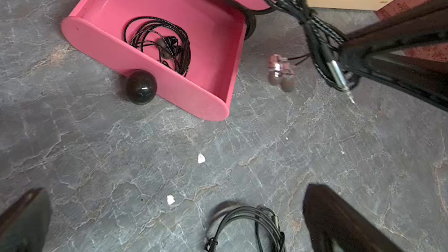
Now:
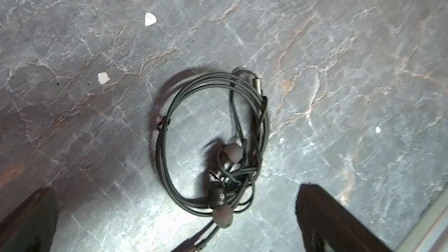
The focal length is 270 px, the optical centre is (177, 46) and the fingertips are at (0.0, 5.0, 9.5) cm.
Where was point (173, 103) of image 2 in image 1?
[219, 228]
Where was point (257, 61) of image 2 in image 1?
[272, 201]
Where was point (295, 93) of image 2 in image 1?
[302, 233]
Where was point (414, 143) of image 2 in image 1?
out of view
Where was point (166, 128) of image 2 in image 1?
[214, 249]
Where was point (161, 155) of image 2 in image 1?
out of view
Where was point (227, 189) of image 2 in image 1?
out of view
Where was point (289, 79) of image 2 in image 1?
[296, 220]
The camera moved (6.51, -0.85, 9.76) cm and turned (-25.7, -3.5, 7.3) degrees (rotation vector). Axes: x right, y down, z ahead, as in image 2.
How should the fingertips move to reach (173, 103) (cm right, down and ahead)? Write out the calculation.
Same point in image 1: (219, 228)
Lens distortion: small
Without the rotation = (219, 228) rotated by (25.7, 3.5, -7.3) degrees = (241, 80)
Parallax in x = 241 - 173 = 68 px
Pixels from centre = 241 - 177 = 64 px
Depth = (focal length * move right - pixels from centre * move ahead) / parallax = (270 * 6.51 - 64 * 9.76) / 68 = (1757.7 - 624.64) / 68 = 1133.06 / 68 = 16.7 cm
Right of the camera ~ -0.3 cm
Down from the camera ~ 3.3 cm
From the fingertips = (right, down, depth) - fingertips = (-0.3, 3.3, 16.7) - (0.0, 5.0, 9.5) = (-0.3, -1.7, 7.2) cm
Between the fingers? no
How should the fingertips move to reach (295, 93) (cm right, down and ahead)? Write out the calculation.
Same point in image 1: (302, 233)
Lens distortion: small, but non-square pixels can throw off triangulation
Depth ~ 21.5 cm
Right of the camera ~ 9.4 cm
Down from the camera ~ 3.4 cm
From the fingertips = (right, down, depth) - fingertips = (9.4, 3.4, 21.5) - (0.0, 5.0, 9.5) = (9.4, -1.6, 12.0) cm
Between the fingers? no
